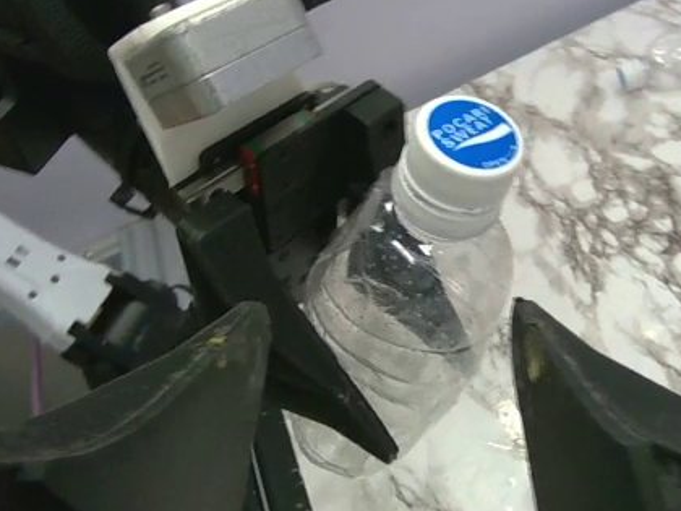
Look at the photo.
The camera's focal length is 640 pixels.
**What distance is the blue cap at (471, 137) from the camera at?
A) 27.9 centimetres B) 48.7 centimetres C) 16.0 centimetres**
C) 16.0 centimetres

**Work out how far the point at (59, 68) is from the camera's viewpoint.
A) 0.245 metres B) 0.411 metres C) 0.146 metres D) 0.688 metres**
A) 0.245 metres

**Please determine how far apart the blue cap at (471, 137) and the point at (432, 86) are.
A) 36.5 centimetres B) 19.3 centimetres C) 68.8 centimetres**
C) 68.8 centimetres

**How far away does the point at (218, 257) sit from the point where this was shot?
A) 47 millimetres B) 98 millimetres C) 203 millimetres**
C) 203 millimetres

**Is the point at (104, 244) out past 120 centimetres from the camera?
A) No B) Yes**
A) No

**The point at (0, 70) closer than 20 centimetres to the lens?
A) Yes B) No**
B) No

